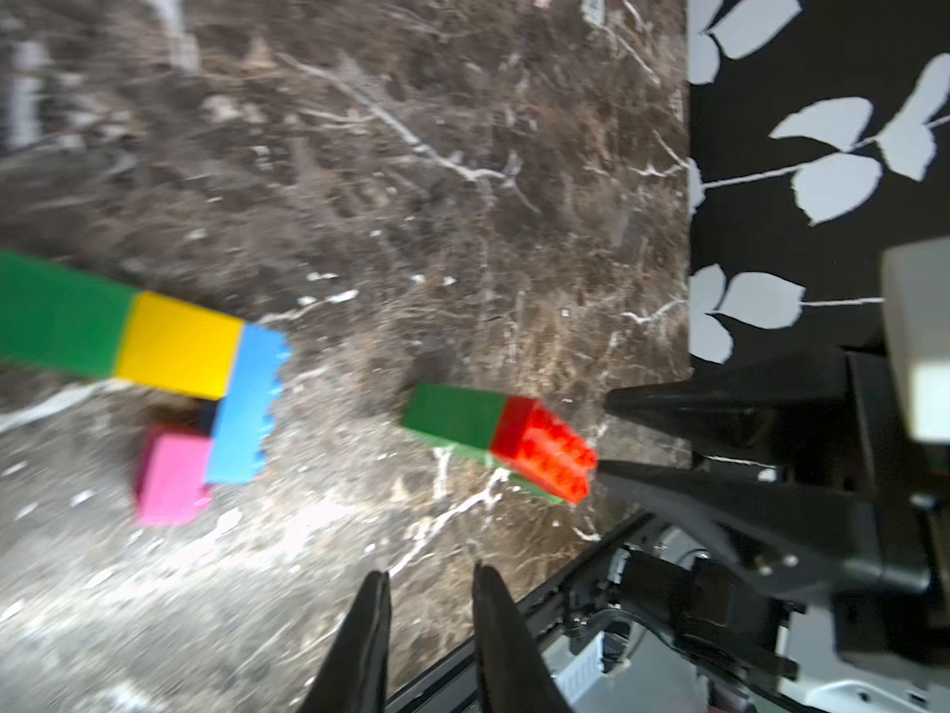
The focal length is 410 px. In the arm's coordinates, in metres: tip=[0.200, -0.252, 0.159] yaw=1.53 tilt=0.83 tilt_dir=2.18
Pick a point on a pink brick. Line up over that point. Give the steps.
Pink brick: pixel (171, 481)
Where the gripper would land: (259, 475)
Offset right in the image ≈ -0.033 m
Offset up in the image ≈ 0.004 m
Image right, in the arm's axes = (cos(yaw), sin(yaw)) = (cos(1.53), sin(1.53)) = (0.041, 0.999)
Image up, in the arm's axes = (-sin(yaw), cos(yaw)) = (-0.999, 0.041)
Move = offset right × image right + offset up × image up = -0.033 × (0.041, 0.999) + 0.004 × (-0.999, 0.041) = (-0.005, -0.033) m
Goal = tip + move = (0.200, -0.252) + (-0.005, -0.033) = (0.195, -0.285) m
Length of the move = √((-0.005)² + (-0.033)²) = 0.033 m
Lined up to begin with (within 0.02 m)? 0.033 ≥ 0.02, so no
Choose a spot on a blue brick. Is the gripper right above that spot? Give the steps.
Blue brick: pixel (244, 423)
Where the gripper would land: (259, 475)
Offset right in the image ≈ -0.006 m
Offset up in the image ≈ 0.023 m
Image right, in the arm's axes = (cos(yaw), sin(yaw)) = (cos(1.53), sin(1.53)) = (0.041, 0.999)
Image up, in the arm's axes = (-sin(yaw), cos(yaw)) = (-0.999, 0.041)
Move = offset right × image right + offset up × image up = -0.006 × (0.041, 0.999) + 0.023 × (-0.999, 0.041) = (-0.023, -0.005) m
Goal = tip + move = (0.200, -0.252) + (-0.023, -0.005) = (0.177, -0.257) m
Length of the move = √((-0.023)² + (-0.005)²) = 0.024 m
Lined up (within 0.02 m)? 0.024 ≥ 0.02, so no
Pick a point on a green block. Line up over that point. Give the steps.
Green block: pixel (50, 317)
Where the gripper would land: (259, 475)
Offset right in the image ≈ -0.069 m
Offset up in the image ≈ 0.062 m
Image right, in the arm's axes = (cos(yaw), sin(yaw)) = (cos(1.53), sin(1.53)) = (0.041, 0.999)
Image up, in the arm's axes = (-sin(yaw), cos(yaw)) = (-0.999, 0.041)
Move = offset right × image right + offset up × image up = -0.069 × (0.041, 0.999) + 0.062 × (-0.999, 0.041) = (-0.065, -0.066) m
Goal = tip + move = (0.200, -0.252) + (-0.065, -0.066) = (0.135, -0.318) m
Length of the move = √((-0.065)² + (-0.066)²) = 0.093 m
Lined up to begin with (within 0.02 m)? 0.093 ≥ 0.02, so no
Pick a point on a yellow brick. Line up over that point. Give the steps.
Yellow brick: pixel (179, 342)
Where the gripper would land: (259, 475)
Offset right in the image ≈ -0.030 m
Offset up in the image ≈ 0.055 m
Image right, in the arm's axes = (cos(yaw), sin(yaw)) = (cos(1.53), sin(1.53)) = (0.041, 0.999)
Image up, in the arm's axes = (-sin(yaw), cos(yaw)) = (-0.999, 0.041)
Move = offset right × image right + offset up × image up = -0.030 × (0.041, 0.999) + 0.055 × (-0.999, 0.041) = (-0.056, -0.028) m
Goal = tip + move = (0.200, -0.252) + (-0.056, -0.028) = (0.144, -0.280) m
Length of the move = √((-0.056)² + (-0.028)²) = 0.063 m
Lined up to begin with (within 0.02 m)? 0.063 ≥ 0.02, so no
